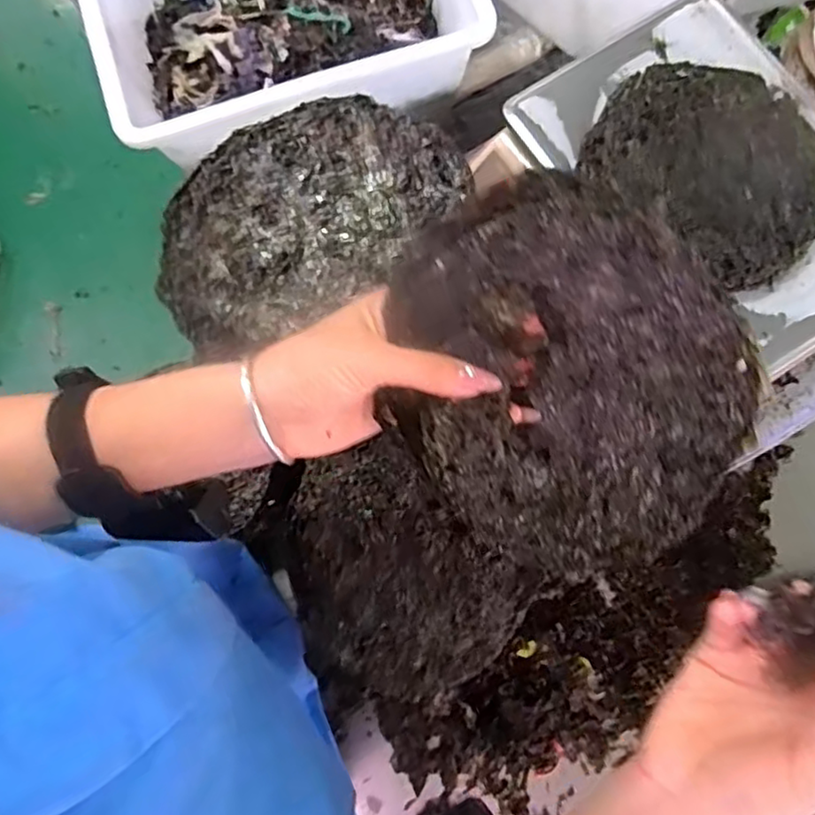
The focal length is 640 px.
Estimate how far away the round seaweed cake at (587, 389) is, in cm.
33.8
